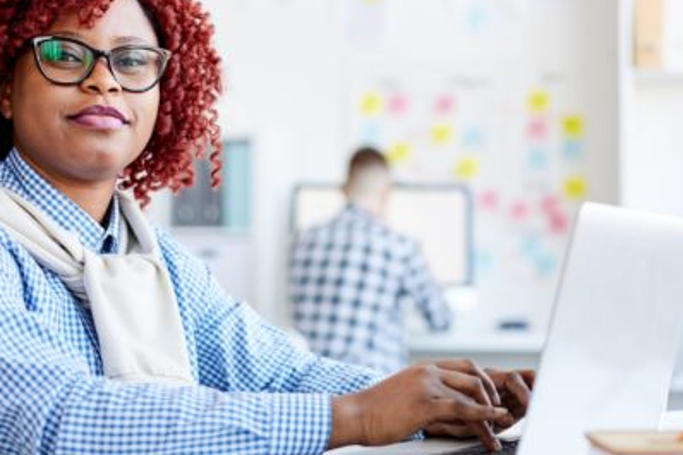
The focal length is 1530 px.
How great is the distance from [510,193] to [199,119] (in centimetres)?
313

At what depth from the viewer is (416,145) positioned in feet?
17.3

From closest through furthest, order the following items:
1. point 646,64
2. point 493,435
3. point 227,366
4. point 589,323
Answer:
point 589,323 → point 493,435 → point 227,366 → point 646,64

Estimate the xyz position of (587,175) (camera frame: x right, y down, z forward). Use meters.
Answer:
(0.83, -0.17, 5.09)

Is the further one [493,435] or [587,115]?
[587,115]

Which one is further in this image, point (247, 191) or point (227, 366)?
point (247, 191)

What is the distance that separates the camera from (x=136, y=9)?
1854 mm

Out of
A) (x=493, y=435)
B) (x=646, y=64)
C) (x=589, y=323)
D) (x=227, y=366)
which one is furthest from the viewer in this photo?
(x=646, y=64)

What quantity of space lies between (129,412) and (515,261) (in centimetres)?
383

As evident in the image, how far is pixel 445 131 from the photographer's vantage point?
5.23 meters

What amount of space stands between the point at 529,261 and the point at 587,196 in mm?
296

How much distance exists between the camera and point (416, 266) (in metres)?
4.77

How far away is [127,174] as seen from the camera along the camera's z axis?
7.20 ft

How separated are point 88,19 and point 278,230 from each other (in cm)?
358

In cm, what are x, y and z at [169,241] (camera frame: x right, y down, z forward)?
(-22, 2, 196)

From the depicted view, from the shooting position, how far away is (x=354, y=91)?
530 cm

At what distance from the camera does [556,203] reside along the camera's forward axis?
512 cm

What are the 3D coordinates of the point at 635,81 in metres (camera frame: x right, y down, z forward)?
(0.96, -0.48, 4.95)

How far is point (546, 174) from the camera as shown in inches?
202

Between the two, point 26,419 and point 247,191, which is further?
point 247,191

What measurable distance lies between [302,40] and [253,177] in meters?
0.52

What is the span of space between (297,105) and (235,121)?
0.74ft

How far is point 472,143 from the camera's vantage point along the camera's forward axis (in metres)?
5.20
